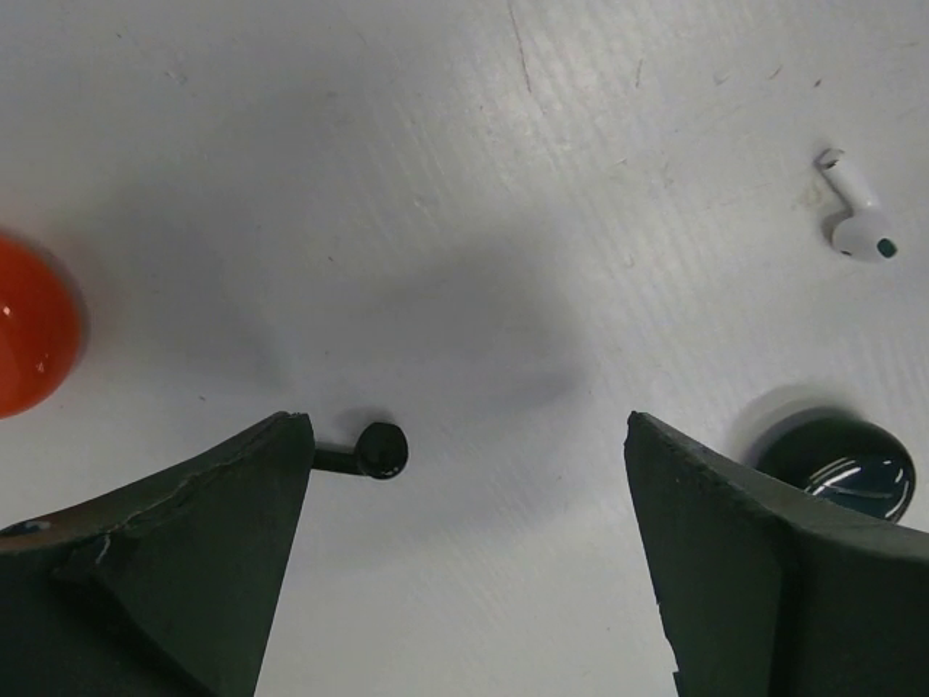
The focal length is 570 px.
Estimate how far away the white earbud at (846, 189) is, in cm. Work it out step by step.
Physical size ≈ 3.1 cm
Edges: (834, 149), (869, 260)
Apparent size = √((869 - 834)² + (260 - 149)²) = 116 px
Depth = focal length · physical size / apparent size = 570 · 3.1 / 116 = 15.2 cm
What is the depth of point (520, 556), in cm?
19.6
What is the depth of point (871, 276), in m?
0.166
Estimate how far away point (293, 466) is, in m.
0.136
